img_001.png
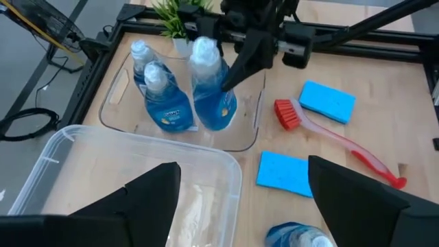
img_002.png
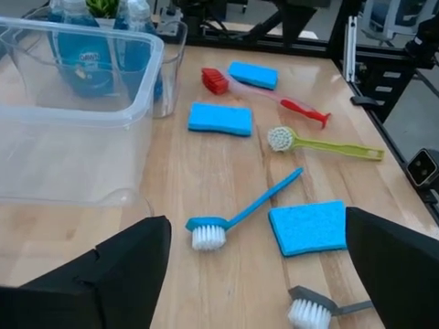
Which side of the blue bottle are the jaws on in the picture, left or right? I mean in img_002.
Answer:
Right
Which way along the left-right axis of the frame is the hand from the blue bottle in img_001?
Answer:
Left
